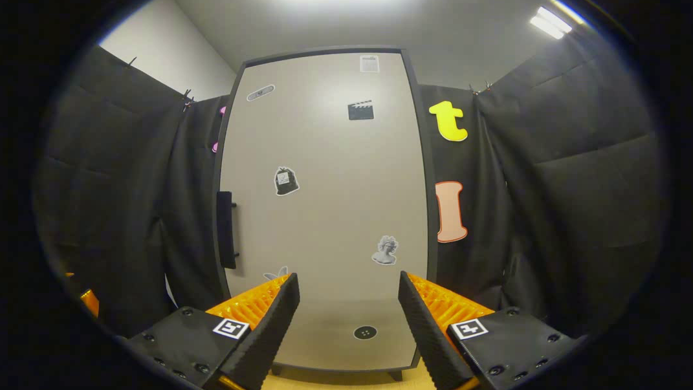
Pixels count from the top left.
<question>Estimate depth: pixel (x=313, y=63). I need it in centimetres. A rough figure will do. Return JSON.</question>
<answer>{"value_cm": 32}</answer>
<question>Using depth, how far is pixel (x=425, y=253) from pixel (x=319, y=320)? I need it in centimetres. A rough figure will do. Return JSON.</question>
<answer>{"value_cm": 21}</answer>
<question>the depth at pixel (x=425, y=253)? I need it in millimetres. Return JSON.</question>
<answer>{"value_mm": 277}</answer>
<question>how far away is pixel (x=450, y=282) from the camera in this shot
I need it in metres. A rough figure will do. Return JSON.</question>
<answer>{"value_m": 0.68}</answer>
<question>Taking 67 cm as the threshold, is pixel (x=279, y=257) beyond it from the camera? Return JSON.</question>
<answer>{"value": false}</answer>
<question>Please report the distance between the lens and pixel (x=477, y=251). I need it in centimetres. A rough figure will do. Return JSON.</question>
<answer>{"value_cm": 67}</answer>
